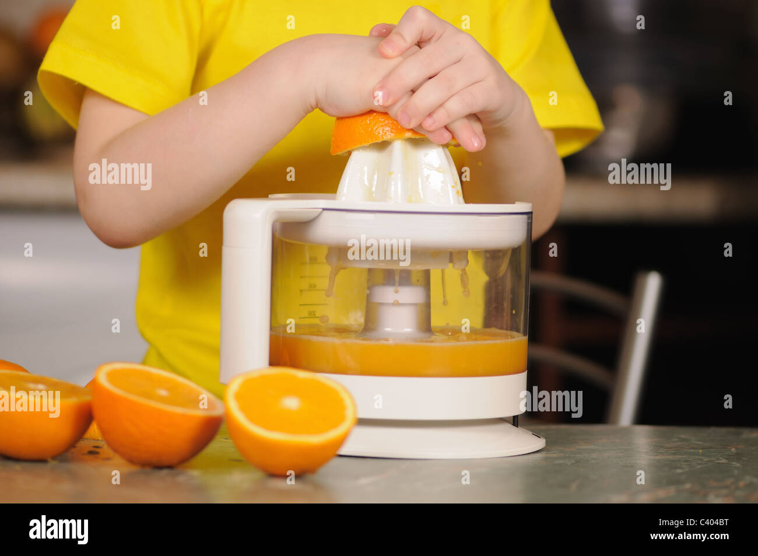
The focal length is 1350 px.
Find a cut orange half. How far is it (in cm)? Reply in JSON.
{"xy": [287, 419], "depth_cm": 75.4}
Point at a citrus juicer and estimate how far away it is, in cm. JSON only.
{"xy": [389, 303], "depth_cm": 83.6}
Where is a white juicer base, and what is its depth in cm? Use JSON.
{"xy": [439, 440], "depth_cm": 80.7}
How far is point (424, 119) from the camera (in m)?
0.827
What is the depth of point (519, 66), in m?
1.025
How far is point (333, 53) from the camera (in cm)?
83.4
